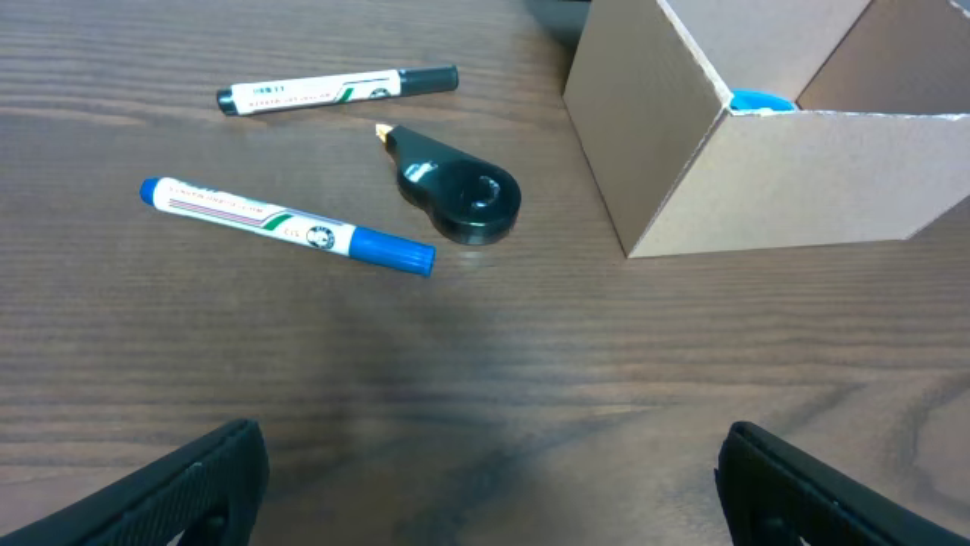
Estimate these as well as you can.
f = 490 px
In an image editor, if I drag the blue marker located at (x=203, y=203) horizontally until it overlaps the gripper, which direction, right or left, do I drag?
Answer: right
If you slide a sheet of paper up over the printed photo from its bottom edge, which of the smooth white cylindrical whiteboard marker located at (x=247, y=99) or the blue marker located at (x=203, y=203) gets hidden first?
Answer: the blue marker
